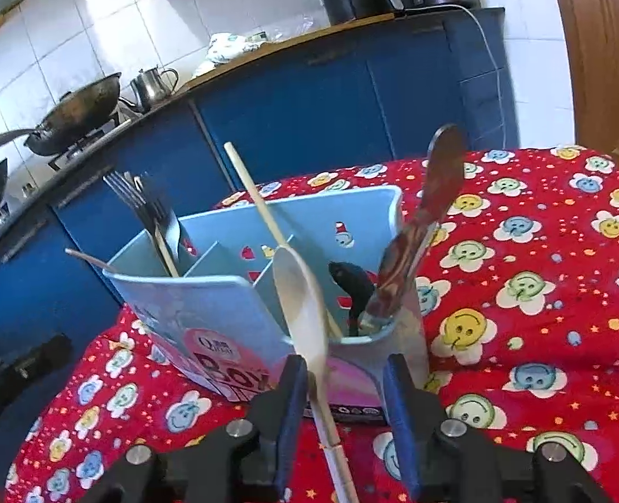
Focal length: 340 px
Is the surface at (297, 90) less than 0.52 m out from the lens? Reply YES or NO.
NO
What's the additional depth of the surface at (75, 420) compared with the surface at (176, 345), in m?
About 0.060 m
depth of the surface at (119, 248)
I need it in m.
About 0.683 m
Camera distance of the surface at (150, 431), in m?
About 0.214 m
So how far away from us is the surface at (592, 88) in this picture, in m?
About 0.826 m
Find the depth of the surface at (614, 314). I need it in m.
About 0.142 m
